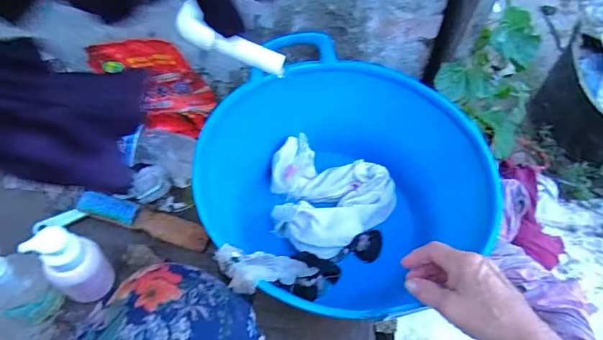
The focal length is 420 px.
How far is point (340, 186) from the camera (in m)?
0.65
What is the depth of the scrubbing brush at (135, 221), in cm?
66.5
